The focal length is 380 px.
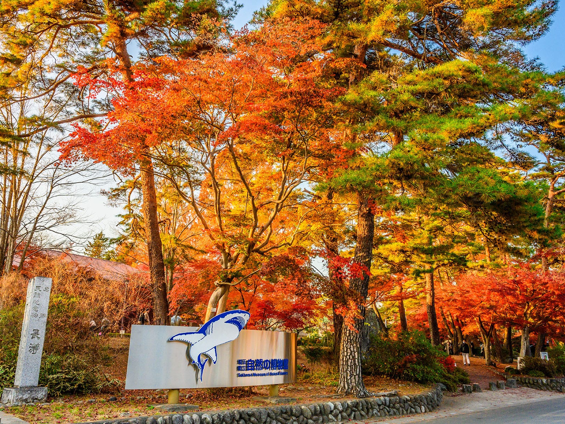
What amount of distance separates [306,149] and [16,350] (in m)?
7.73

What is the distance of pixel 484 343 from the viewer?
20.5 m

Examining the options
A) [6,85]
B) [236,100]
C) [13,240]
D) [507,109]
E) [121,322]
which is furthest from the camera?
[121,322]

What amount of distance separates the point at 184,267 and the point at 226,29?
23.5ft

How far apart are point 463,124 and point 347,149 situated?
297 centimetres

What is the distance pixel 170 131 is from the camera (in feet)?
28.5

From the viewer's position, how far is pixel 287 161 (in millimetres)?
9624

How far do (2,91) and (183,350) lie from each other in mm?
8998

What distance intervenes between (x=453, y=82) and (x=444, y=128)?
72.0 inches

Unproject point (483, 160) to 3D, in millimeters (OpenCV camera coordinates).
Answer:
(5164, -1321, 9712)

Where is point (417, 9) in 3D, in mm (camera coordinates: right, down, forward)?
(3498, -5259, 9826)

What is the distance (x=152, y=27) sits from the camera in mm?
11133

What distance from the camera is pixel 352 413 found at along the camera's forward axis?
836cm

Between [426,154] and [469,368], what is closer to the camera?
[426,154]

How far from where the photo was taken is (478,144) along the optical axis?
30.0 ft

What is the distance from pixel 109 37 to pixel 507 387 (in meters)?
18.1

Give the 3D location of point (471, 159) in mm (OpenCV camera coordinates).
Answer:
(4756, -1307, 9483)

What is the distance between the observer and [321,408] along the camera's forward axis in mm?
7928

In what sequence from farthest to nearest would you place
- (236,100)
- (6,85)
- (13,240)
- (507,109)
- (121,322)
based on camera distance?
(121,322), (13,240), (6,85), (236,100), (507,109)

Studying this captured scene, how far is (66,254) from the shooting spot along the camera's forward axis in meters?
14.9

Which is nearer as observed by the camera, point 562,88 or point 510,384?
point 562,88

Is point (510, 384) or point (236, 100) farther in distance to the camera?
point (510, 384)

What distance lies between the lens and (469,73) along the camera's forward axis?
8.42 m
